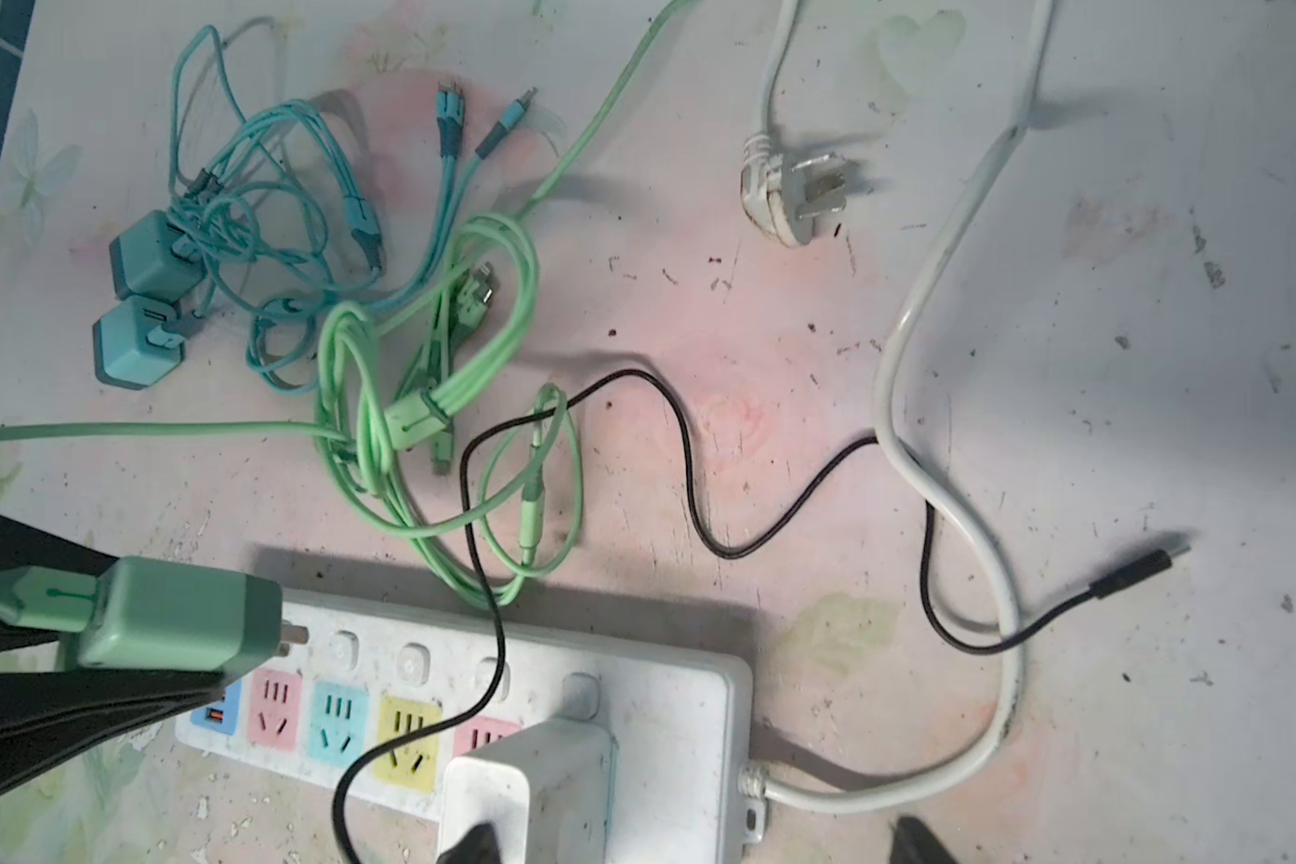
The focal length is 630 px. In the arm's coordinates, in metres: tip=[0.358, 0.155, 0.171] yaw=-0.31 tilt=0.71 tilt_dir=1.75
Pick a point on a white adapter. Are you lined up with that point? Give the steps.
White adapter: pixel (536, 784)
Going straight down, the gripper lands at: (834, 697)
Error right in the image ≈ -0.077 m
Error up in the image ≈ -0.017 m
Image right, in the arm's axes = (cos(yaw), sin(yaw)) = (cos(-0.31), sin(-0.31)) = (0.952, -0.305)
Image up, in the arm's axes = (-sin(yaw), cos(yaw)) = (0.305, 0.952)
Move = error right × image right + error up × image up = -0.077 × (0.952, -0.305) + (-0.017) × (0.305, 0.952) = (-0.078, 0.007) m
New position = tip + move = (0.358, 0.155) + (-0.078, 0.007) = (0.280, 0.162) m
Distance to move = √((-0.078)² + 0.007²) = 0.078 m
Lined up (within 0.02 m)? 0.078 ≥ 0.02, so no
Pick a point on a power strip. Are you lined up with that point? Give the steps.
Power strip: pixel (382, 668)
Going straight down, the gripper lands at: (834, 697)
Error right in the image ≈ -0.194 m
Error up in the image ≈ 0.006 m
Image right, in the arm's axes = (cos(yaw), sin(yaw)) = (cos(-0.31), sin(-0.31)) = (0.952, -0.305)
Image up, in the arm's axes = (-sin(yaw), cos(yaw)) = (0.305, 0.952)
Move = error right × image right + error up × image up = -0.194 × (0.952, -0.305) + 0.006 × (0.305, 0.952) = (-0.183, 0.065) m
New position = tip + move = (0.358, 0.155) + (-0.183, 0.065) = (0.175, 0.220) m
Distance to move = √((-0.183)² + 0.065²) = 0.194 m
Lined up (within 0.02 m)? 0.194 ≥ 0.02, so no
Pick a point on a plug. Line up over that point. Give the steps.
Plug: pixel (785, 192)
Going straight down, the gripper lands at: (834, 697)
Error right in the image ≈ -0.007 m
Error up in the image ≈ 0.179 m
Image right, in the arm's axes = (cos(yaw), sin(yaw)) = (cos(-0.31), sin(-0.31)) = (0.952, -0.305)
Image up, in the arm's axes = (-sin(yaw), cos(yaw)) = (0.305, 0.952)
Move = error right × image right + error up × image up = -0.007 × (0.952, -0.305) + 0.179 × (0.305, 0.952) = (0.048, 0.173) m
New position = tip + move = (0.358, 0.155) + (0.048, 0.173) = (0.406, 0.328) m
Distance to move = √(0.048² + 0.173²) = 0.180 m
Lined up to begin with (within 0.02 m)? 0.180 ≥ 0.02, so no
